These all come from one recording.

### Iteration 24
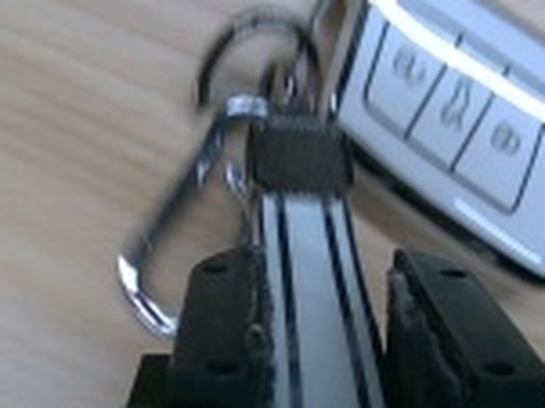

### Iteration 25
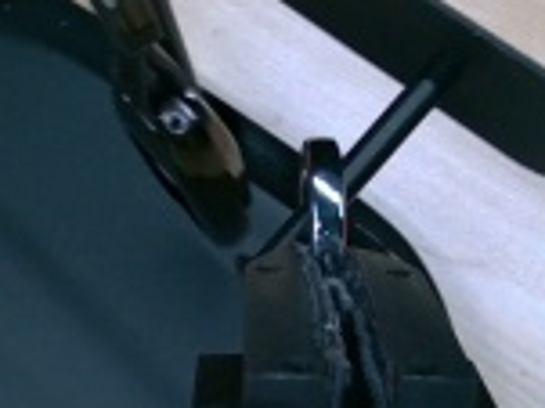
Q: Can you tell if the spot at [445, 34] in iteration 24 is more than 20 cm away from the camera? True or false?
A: False.
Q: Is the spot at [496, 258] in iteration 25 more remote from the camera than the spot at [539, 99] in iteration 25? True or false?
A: True.
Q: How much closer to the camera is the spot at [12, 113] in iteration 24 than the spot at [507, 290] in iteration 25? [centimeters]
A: 14.6 cm.
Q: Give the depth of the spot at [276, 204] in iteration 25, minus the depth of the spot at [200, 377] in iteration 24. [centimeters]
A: 23.1 cm.
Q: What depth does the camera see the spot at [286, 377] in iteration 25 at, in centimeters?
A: Approximately 7.9 cm.
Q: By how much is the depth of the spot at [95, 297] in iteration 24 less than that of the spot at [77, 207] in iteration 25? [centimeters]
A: 16.5 cm.
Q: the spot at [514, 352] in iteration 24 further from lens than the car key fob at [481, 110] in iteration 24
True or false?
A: False.
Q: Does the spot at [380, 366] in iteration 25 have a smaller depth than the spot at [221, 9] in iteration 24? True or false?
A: True.
